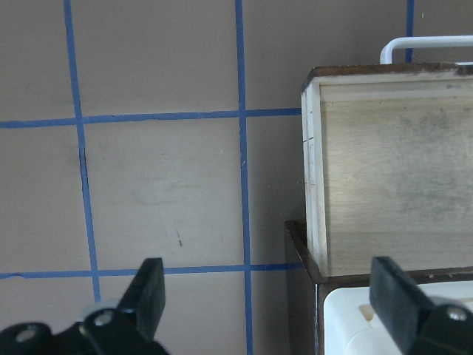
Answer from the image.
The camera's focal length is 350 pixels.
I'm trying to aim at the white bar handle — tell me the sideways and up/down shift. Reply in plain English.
Needs 19 cm right and 14 cm up to point at the white bar handle.

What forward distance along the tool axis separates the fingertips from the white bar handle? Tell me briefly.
The white bar handle is 24 cm ahead.

